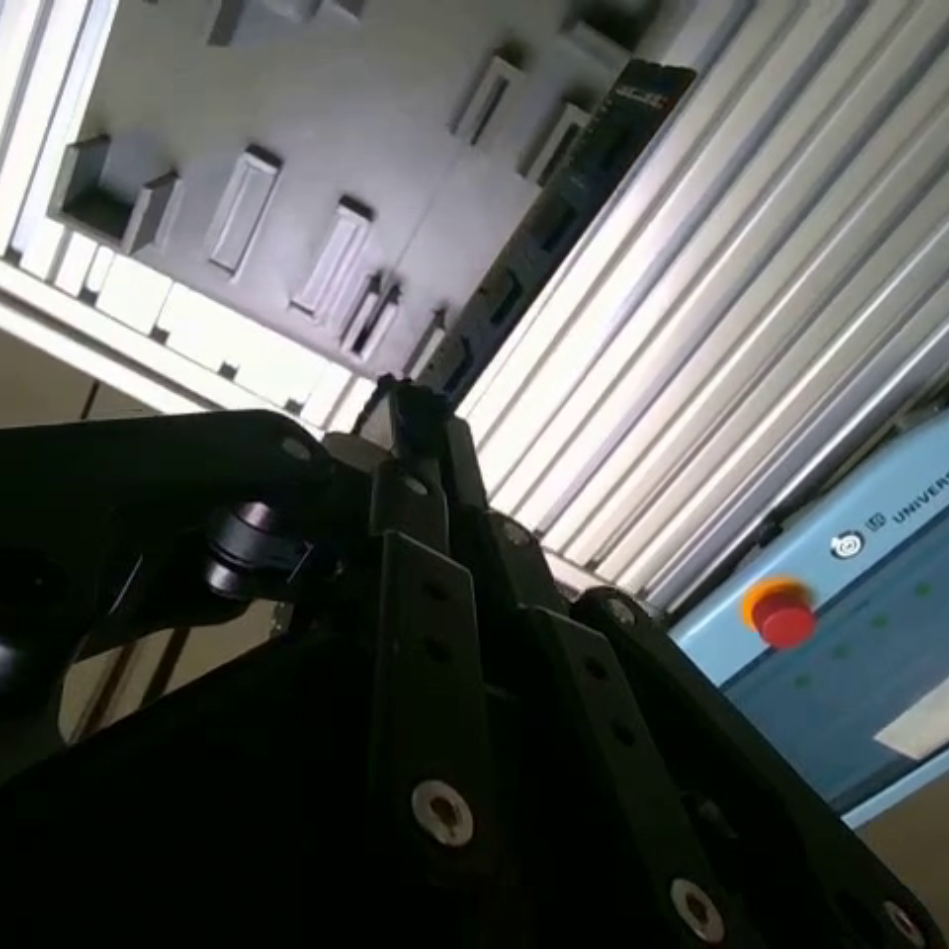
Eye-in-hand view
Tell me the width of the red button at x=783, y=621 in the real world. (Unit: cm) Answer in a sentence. A grasp on the red button at x=783, y=621 requires a jaw opening of about 2.8 cm.
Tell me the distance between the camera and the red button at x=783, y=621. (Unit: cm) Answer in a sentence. Along the camera's viewing axis, the red button at x=783, y=621 is 40.5 cm out.
